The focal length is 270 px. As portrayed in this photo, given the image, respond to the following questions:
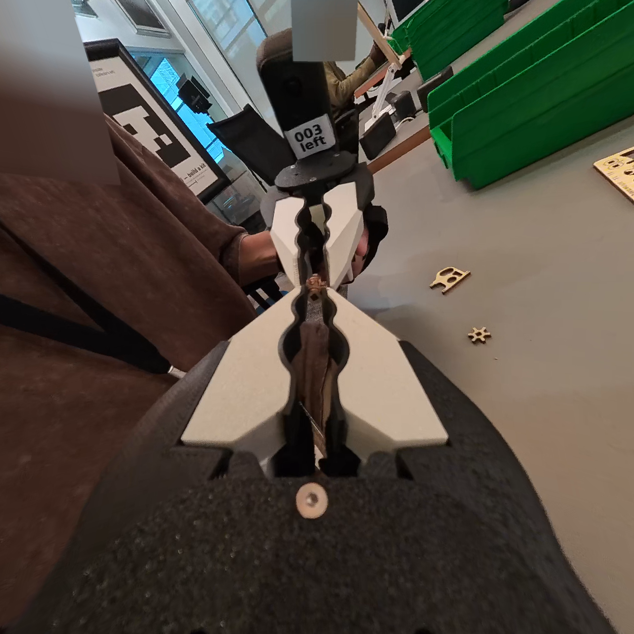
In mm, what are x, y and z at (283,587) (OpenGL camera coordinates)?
(-5, -41, -40)

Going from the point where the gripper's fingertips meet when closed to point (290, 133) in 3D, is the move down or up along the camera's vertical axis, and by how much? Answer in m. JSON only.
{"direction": "up", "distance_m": 0.140}

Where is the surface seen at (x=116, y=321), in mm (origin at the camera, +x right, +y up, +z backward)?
(-164, -4, -218)

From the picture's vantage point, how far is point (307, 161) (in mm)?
242

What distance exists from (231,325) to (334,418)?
0.28 m

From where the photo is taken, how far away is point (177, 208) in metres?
0.35

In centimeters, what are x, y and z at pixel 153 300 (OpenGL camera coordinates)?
(-16.1, 1.6, -26.2)

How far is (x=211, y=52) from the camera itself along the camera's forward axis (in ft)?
13.10

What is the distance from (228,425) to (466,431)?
0.06 meters

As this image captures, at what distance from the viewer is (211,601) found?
0.127 feet

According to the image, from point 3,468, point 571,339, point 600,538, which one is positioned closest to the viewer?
point 600,538

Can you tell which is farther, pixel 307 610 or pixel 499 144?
pixel 499 144

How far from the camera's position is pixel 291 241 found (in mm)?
176

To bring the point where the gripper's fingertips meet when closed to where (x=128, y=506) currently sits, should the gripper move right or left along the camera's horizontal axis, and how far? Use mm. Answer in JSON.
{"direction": "left", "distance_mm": 36}

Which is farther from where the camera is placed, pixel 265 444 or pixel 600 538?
pixel 600 538

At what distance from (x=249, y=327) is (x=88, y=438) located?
0.504ft

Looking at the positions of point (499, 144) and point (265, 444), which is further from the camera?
point (499, 144)

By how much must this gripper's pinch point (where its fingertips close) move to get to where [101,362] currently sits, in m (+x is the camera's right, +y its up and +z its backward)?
(-0.158, -0.049, -0.044)

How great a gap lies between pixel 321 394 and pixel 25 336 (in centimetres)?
23.0

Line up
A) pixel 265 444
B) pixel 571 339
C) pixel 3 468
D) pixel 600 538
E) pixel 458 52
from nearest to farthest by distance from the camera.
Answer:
1. pixel 265 444
2. pixel 600 538
3. pixel 3 468
4. pixel 571 339
5. pixel 458 52

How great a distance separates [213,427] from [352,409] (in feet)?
0.12

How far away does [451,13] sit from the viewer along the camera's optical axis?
0.90 meters

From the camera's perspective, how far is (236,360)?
0.285 feet

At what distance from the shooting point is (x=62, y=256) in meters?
0.20

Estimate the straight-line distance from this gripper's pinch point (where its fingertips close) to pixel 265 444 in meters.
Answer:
0.10

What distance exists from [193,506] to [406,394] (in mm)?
56

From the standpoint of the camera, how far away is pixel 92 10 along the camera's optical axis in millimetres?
2730
